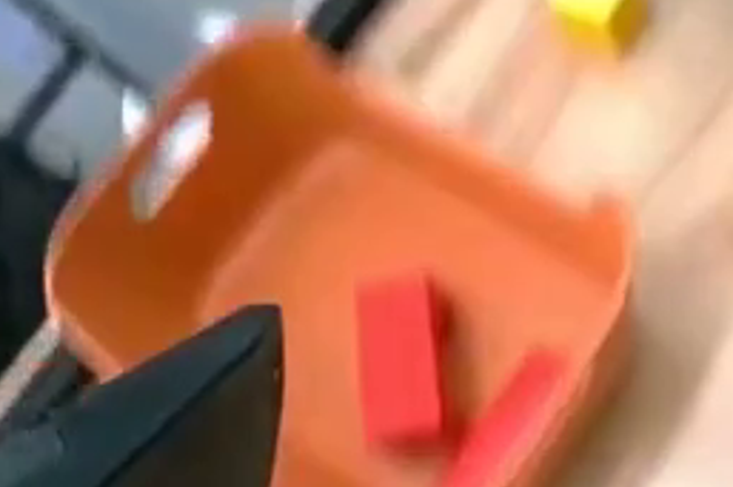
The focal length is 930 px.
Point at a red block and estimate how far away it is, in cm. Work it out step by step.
Pixel: (400, 309)
Endpoints: (399, 278), (408, 449)
Size in the image = √((408 − 399)² + (449 − 278)²) = 171 px
Real size ≈ 6.3 cm
Distance = focal length × real size / size in the image = 930 × 6.3 / 171 = 34.3 cm
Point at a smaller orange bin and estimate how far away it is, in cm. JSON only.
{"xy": [332, 195], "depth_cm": 41.6}
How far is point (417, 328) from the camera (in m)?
0.339
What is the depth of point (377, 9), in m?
0.461
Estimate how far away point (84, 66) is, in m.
1.854
